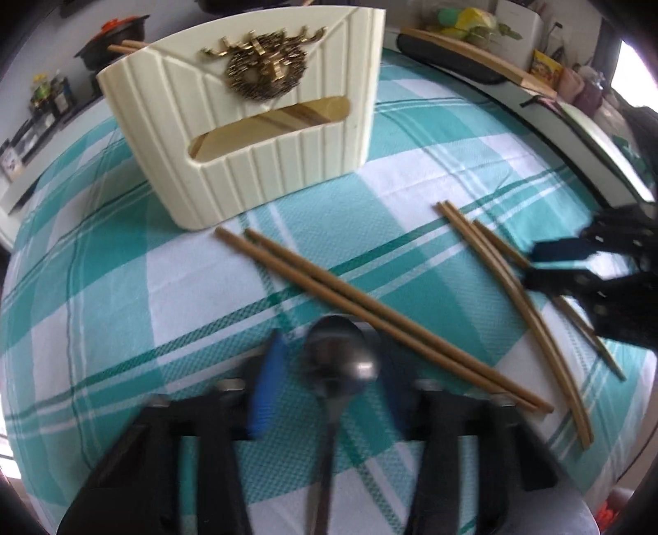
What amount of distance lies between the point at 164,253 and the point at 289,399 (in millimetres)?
127

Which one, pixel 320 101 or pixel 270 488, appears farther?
pixel 320 101

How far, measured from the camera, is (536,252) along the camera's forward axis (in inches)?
5.69

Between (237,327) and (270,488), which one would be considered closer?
(270,488)

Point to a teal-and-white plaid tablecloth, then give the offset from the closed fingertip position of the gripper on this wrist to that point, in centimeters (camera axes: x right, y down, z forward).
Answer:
(123, 288), offset (-14.3, -2.3, 0.7)

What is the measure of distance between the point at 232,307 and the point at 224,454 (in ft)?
0.30

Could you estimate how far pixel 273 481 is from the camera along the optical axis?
0.09 metres

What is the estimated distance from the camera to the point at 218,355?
0.12m

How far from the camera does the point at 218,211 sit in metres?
0.15

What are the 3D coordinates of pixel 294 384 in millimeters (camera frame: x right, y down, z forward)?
(-16, 54, 115)

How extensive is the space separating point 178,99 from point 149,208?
4.92 inches

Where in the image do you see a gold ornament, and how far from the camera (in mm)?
[263,66], 86 mm

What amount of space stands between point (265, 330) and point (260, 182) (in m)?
0.09

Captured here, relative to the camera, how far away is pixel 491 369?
11.1cm

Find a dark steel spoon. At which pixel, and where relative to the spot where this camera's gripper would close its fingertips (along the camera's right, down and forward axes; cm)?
(341,362), offset (0.6, -0.1, -3.8)

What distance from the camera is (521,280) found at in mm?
139

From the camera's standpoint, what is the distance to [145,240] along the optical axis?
0.16 meters

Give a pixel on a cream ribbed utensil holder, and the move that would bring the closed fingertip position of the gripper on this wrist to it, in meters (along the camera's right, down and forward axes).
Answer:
(255, 124), offset (-0.038, -0.114, -0.015)

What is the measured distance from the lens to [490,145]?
8.74 inches

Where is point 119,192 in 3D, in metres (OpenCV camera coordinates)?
(-0.212, -0.081, 0.186)
